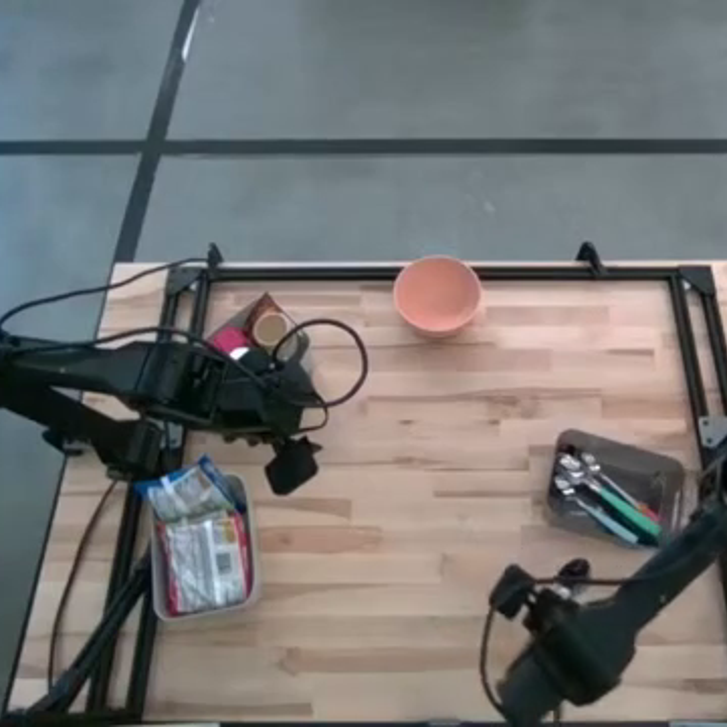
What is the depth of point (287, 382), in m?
0.68
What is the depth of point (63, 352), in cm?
64.9
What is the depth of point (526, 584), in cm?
80.1
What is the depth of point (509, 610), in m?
0.80
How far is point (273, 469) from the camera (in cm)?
76.3
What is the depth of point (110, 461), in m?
0.89
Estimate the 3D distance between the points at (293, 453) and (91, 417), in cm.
30.0
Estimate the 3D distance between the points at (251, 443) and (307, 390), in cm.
10.4
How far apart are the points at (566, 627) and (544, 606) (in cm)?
19.0
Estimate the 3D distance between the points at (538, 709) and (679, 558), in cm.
22.1
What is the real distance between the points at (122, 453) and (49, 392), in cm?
13.7
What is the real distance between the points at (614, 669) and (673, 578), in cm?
10.6
